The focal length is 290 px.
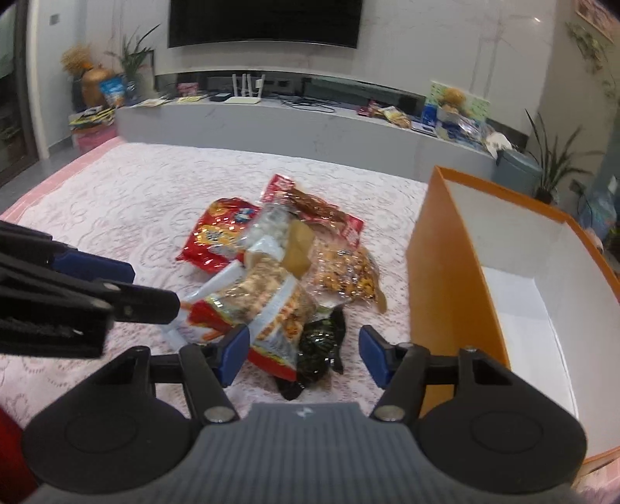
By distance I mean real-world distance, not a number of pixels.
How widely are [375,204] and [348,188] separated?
0.192ft

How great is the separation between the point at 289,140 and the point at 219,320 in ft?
4.877

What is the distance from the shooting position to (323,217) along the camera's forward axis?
1.155 ft

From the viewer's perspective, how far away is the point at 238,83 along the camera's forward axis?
1.537m

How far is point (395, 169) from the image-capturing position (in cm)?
144.8

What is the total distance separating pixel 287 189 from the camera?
364mm

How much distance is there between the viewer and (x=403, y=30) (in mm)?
1148

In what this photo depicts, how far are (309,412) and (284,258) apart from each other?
22.8 centimetres

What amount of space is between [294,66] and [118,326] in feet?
5.609

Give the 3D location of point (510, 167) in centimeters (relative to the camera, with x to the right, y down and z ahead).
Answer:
(96.8, -44.8, 109.4)

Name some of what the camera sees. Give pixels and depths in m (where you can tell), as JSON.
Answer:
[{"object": "snack packets", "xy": [279, 271], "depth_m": 0.214}, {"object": "lace-covered table", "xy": [116, 202]}, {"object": "orange box", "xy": [438, 271], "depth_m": 0.225}]

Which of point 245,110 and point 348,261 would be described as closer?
point 348,261

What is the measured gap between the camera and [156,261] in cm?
30.8

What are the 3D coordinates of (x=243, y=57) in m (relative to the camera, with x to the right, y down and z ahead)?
(-0.399, -1.257, 1.449)

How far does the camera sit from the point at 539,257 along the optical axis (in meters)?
0.309

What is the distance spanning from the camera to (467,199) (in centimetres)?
29.0

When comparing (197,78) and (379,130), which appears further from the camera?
(197,78)

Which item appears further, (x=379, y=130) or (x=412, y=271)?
(x=379, y=130)
